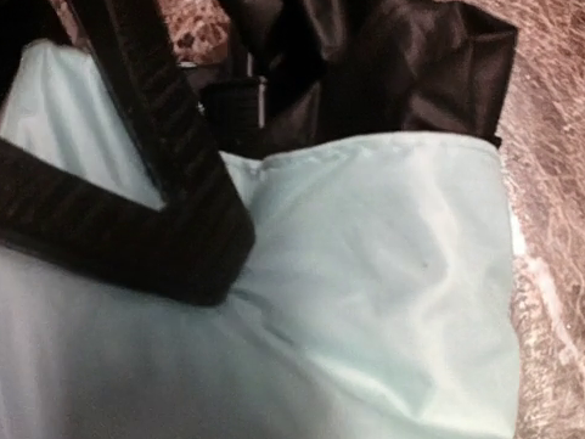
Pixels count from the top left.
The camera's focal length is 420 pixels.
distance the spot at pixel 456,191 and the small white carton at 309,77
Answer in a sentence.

The camera can't see the small white carton from here.

